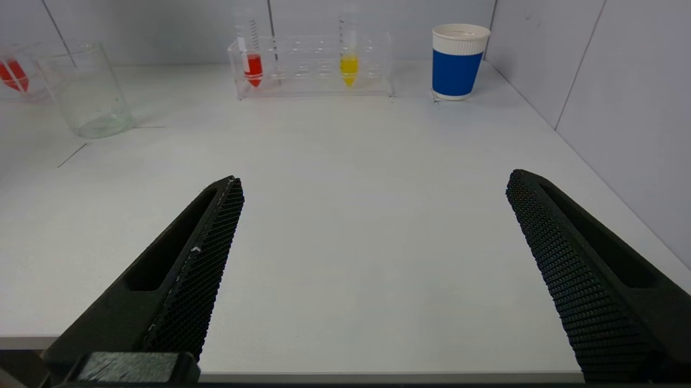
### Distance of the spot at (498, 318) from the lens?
22.8 centimeters

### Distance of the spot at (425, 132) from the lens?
43.8 centimeters

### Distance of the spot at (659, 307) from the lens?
6.9 centimeters

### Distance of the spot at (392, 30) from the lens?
63.9 centimeters

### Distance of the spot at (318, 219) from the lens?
31.0 centimeters

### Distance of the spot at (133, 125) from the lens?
46.7 centimeters

